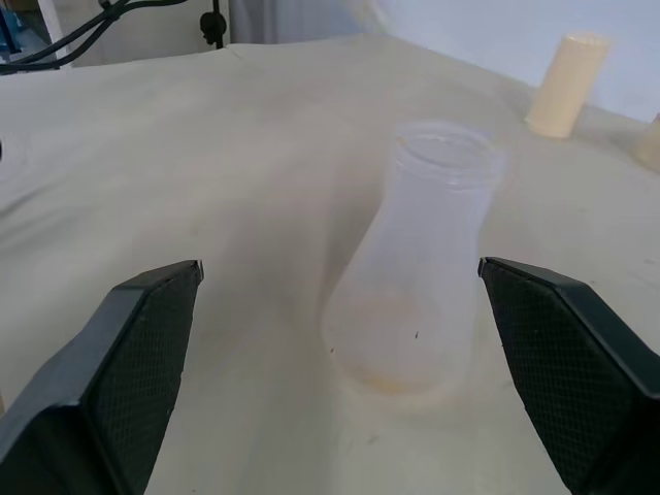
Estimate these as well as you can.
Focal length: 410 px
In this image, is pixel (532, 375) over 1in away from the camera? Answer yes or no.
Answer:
yes
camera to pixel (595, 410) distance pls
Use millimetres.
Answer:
about 63mm
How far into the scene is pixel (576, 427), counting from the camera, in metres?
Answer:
about 0.066m
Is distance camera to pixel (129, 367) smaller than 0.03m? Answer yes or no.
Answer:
no
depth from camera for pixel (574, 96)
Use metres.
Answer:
about 0.507m
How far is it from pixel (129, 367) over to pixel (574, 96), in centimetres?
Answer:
about 59.9cm
